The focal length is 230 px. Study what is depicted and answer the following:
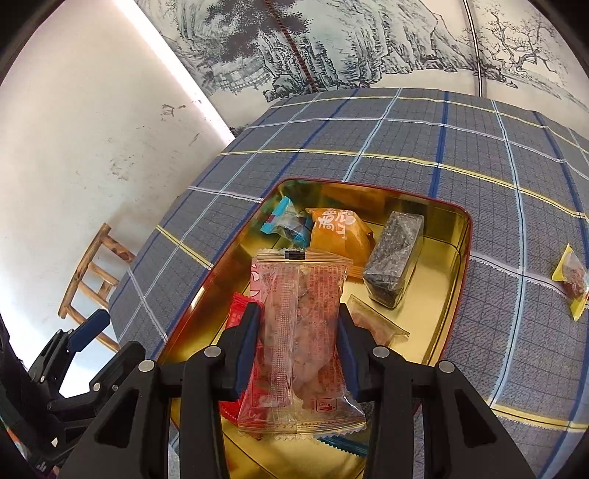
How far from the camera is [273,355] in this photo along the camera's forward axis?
9.7cm

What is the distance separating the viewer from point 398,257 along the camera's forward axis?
0.459 ft

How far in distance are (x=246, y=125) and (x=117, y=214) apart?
0.664 meters

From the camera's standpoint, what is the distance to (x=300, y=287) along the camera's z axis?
0.375ft

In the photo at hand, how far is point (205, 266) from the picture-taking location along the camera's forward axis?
26.9cm

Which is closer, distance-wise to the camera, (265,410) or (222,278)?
(265,410)

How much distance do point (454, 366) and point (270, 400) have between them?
7.9 cm

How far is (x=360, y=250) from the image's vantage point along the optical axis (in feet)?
0.575

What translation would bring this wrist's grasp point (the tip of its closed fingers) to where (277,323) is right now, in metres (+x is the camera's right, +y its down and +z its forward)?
(-0.010, -0.001, -0.024)

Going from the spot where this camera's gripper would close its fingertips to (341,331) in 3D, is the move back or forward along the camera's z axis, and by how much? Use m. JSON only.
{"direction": "back", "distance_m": 0.035}

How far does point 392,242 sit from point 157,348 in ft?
0.939

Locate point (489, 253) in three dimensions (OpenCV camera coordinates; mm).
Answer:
(166, 3, 141)

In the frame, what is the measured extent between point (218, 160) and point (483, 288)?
1.672 feet

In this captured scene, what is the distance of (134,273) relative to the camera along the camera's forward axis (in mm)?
354

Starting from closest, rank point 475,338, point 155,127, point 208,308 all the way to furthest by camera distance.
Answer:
point 475,338
point 208,308
point 155,127

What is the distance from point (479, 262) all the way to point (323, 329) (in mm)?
147

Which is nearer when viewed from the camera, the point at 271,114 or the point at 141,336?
the point at 141,336

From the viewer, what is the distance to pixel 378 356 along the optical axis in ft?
0.237

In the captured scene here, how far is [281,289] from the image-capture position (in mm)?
114

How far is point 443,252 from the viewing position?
6.23 inches

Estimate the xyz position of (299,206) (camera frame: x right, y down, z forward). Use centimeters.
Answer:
(0.4, -4.3, 22.3)

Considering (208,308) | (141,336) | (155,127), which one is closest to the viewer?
(208,308)

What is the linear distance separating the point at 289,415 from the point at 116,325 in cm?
39.0

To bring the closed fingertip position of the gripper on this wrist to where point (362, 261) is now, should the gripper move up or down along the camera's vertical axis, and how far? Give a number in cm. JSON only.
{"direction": "up", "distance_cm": 2.8}

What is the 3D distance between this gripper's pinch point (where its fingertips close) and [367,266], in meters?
0.056

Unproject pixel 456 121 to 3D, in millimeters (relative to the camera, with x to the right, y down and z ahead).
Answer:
(248, -198, 242)

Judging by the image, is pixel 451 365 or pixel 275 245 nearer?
pixel 451 365
